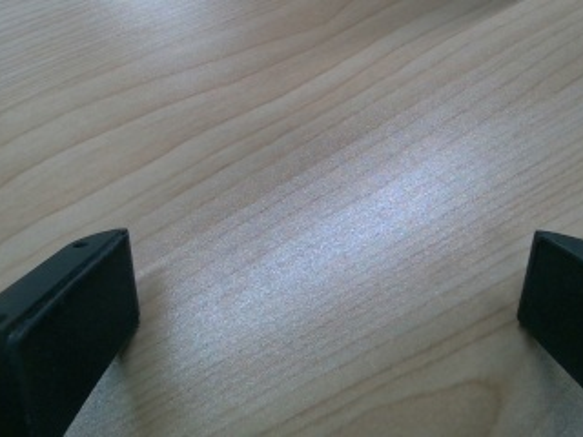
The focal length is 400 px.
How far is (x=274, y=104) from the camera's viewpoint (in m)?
0.128

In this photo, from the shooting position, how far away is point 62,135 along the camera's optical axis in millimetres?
124

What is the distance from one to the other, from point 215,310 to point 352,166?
2.22 inches

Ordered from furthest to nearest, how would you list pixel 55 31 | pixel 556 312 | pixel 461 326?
pixel 55 31 → pixel 461 326 → pixel 556 312

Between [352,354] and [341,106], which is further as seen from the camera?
[341,106]

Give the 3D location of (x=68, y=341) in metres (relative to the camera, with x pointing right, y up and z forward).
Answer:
(-0.036, -0.020, 0.063)

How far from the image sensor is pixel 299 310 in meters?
0.099

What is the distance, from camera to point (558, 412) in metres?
0.088

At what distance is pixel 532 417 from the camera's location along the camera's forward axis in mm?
88

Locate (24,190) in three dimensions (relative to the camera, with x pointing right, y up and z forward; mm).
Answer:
(-78, 8, 115)

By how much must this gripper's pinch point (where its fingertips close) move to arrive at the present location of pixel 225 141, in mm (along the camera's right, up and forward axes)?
(-31, 31, 9)

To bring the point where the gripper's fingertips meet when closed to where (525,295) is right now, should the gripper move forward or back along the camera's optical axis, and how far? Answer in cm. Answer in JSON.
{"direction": "back", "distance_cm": 2.8}

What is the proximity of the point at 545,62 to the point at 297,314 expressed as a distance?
121 millimetres

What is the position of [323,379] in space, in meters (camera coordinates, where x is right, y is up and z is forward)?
(0.007, -0.038, 0.092)

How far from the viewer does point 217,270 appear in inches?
4.10

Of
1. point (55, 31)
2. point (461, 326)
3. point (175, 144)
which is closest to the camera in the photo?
point (461, 326)

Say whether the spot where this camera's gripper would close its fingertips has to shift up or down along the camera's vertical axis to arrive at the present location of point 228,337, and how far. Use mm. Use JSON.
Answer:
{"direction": "down", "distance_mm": 22}

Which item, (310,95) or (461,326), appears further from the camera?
(310,95)

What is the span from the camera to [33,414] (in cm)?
5.6

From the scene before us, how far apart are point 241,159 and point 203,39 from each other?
5.4 cm

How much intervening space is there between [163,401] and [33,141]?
0.089 metres

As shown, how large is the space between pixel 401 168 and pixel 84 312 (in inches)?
3.52

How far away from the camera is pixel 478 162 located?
4.61 inches

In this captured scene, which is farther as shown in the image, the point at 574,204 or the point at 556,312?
the point at 574,204

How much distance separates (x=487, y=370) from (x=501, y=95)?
87mm

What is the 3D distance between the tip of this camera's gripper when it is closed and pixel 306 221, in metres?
0.010

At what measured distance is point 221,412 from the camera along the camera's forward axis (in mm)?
90
